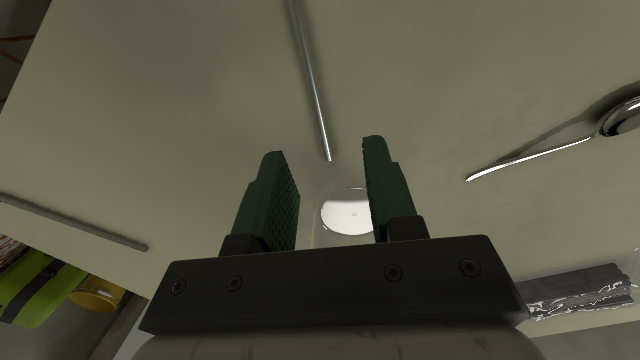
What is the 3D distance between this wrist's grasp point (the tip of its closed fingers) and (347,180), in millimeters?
107

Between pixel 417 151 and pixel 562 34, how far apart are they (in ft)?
0.378

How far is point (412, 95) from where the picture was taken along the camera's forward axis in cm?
18.2

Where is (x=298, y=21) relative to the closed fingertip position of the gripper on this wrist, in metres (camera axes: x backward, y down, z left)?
(-0.019, -0.096, 0.018)

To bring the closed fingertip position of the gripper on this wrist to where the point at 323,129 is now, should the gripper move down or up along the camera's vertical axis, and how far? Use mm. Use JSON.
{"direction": "up", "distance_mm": 37}

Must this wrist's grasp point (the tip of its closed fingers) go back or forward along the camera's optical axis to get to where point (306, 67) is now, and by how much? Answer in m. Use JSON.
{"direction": "forward", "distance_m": 0.035}

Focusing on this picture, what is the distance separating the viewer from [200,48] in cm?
16.9

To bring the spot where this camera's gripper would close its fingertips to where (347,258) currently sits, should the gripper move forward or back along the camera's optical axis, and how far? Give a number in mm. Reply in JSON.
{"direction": "back", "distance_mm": 67}

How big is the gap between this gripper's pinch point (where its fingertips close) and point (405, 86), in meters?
0.101

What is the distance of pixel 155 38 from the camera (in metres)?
0.167

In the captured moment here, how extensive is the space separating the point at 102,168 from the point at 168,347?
267 millimetres

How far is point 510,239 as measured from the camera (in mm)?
276

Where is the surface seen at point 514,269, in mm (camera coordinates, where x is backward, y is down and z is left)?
(-311, 119, -258)

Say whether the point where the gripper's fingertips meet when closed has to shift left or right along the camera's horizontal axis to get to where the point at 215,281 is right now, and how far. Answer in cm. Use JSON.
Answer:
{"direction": "left", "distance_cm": 3.4}

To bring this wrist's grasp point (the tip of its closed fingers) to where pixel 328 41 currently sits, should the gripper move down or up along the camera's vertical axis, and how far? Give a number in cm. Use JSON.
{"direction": "up", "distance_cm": 9.1}

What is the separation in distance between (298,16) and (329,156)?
10.5 cm

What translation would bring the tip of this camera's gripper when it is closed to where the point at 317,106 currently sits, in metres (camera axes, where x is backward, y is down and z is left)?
(-0.052, -0.052, 0.006)

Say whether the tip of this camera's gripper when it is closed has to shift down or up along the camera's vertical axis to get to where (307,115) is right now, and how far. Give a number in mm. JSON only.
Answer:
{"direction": "up", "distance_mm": 49}

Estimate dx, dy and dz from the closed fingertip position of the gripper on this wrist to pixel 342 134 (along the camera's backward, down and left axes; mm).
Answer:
(-74, -34, -15)

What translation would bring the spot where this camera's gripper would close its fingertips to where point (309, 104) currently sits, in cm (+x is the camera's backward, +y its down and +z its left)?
(-5.9, -5.6, 1.3)
